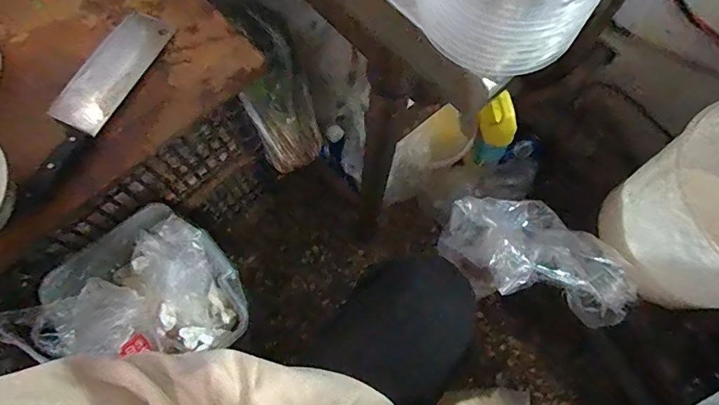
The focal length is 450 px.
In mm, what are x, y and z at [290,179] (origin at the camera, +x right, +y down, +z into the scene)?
(-152, -50, 976)

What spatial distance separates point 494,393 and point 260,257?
21.44 inches

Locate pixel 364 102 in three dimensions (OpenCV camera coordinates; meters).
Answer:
(0.010, -0.206, 0.923)

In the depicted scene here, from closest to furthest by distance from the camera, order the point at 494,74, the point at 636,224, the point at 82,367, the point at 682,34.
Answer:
the point at 494,74 → the point at 82,367 → the point at 636,224 → the point at 682,34

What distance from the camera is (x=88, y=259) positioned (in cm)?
66.3

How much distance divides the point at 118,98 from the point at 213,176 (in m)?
0.239

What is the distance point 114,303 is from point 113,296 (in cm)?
1.4

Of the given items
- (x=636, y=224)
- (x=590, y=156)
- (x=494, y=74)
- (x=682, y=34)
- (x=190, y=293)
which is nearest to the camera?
(x=494, y=74)

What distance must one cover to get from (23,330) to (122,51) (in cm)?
37.5

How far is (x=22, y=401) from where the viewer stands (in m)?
0.299

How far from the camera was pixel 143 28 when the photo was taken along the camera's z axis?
0.601 metres

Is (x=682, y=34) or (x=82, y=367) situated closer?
(x=82, y=367)

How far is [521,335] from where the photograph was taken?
36.91 inches

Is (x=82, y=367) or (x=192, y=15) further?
(x=192, y=15)

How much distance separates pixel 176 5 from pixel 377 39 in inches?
15.40

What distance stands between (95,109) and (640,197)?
0.654 meters

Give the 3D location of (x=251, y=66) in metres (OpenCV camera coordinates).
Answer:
(-0.143, -0.180, 0.592)

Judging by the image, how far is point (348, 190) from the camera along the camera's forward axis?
984 mm

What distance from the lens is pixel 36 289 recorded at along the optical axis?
0.639 meters

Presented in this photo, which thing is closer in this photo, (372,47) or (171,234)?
(171,234)

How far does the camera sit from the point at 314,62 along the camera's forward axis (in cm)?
90.2

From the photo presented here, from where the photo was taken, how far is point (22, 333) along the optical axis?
554mm

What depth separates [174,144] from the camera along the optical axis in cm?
64.5
